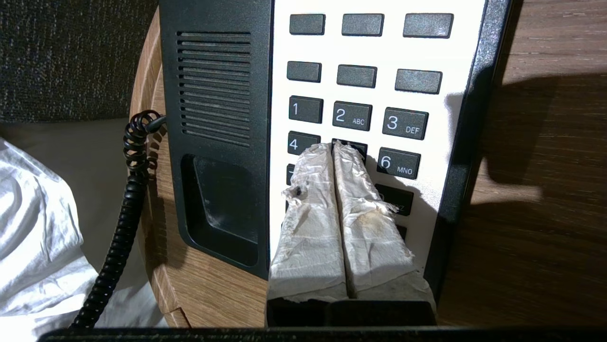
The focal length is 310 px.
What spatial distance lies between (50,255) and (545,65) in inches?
23.42

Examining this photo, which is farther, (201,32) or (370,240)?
(201,32)

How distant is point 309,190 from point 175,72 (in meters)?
0.106

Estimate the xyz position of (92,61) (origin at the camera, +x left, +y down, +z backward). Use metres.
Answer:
(0.319, -0.172, -0.457)

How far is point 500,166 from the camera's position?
4.73 inches

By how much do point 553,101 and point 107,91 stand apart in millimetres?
564

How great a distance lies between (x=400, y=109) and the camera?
0.108 meters

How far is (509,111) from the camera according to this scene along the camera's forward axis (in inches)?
4.48

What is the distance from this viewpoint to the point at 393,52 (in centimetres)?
10.4

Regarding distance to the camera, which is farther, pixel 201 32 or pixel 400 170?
pixel 201 32

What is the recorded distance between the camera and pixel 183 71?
15.5cm

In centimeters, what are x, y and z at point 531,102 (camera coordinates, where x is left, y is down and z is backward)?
(-8.4, -2.6, -11.0)

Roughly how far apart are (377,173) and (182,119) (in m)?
0.109

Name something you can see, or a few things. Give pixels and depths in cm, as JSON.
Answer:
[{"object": "keys", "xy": [358, 116], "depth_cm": 11.6}]

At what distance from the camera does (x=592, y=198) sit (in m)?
0.109

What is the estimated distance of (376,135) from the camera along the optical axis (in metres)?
0.115

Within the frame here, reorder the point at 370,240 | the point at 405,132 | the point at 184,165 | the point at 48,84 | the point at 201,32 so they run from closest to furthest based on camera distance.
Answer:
1. the point at 370,240
2. the point at 405,132
3. the point at 201,32
4. the point at 184,165
5. the point at 48,84

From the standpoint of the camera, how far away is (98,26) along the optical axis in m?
0.456
